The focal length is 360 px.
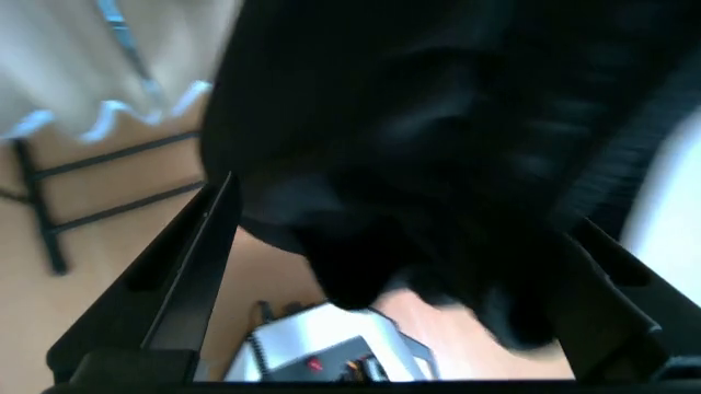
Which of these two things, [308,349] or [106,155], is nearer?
[308,349]

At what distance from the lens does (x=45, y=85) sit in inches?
32.74

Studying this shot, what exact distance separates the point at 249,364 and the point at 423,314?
0.661m

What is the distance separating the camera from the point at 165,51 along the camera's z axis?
894mm

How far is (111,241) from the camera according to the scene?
103.3 cm

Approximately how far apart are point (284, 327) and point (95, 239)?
2.049 feet

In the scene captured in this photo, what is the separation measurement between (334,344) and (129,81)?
0.850 metres

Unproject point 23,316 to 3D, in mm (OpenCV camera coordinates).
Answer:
(-857, 318, 940)

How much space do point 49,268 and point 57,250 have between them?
0.051 meters

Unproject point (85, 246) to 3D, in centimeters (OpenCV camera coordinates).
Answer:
(-74.6, 14.3, 101.4)

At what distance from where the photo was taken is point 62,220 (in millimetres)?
1013

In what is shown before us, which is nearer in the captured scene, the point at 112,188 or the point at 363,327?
the point at 363,327

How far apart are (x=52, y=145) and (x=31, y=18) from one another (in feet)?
1.531

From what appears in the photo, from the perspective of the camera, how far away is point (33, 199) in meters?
0.981

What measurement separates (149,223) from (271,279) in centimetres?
40.0

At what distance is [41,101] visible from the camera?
859 millimetres

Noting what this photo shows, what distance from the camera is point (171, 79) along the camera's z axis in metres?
1.007

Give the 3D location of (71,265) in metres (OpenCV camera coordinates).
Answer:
(-0.772, 0.192, 0.994)

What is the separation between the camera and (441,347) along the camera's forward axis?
1.245m

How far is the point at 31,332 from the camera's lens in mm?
938
